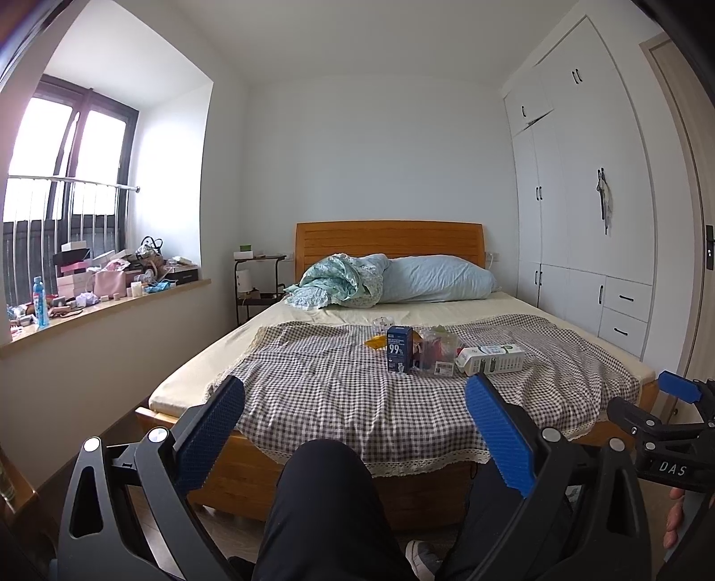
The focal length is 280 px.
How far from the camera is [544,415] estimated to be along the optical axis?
0.508 m

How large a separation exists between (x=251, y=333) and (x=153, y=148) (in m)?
2.055

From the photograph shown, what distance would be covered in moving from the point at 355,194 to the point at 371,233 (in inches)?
16.28

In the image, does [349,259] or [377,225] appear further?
[377,225]

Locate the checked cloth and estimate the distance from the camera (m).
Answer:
(340, 393), 0.658 m

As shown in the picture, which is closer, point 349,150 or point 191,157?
point 191,157

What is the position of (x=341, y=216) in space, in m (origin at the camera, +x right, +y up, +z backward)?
(-0.113, 0.766, -2.454)

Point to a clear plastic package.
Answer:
(436, 353)

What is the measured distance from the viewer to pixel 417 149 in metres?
2.291

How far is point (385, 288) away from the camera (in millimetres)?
1784

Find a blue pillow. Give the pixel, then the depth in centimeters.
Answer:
[438, 278], 177.5 centimeters

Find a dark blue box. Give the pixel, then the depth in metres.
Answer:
(399, 350), 0.760 metres

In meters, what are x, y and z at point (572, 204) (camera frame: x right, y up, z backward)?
(1.608, 0.708, -1.454)

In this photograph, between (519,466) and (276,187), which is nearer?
(519,466)

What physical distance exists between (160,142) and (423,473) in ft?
9.210

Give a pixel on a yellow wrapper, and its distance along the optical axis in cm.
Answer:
(376, 343), 93.6 cm

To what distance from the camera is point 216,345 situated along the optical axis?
100.7 centimetres

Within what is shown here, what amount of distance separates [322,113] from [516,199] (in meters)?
2.134

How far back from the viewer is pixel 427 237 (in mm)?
2359

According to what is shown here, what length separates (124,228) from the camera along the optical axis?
173.0 centimetres

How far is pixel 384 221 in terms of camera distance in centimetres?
239.6

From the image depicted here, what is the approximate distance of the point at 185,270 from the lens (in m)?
1.692

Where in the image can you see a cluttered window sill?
[103, 286]
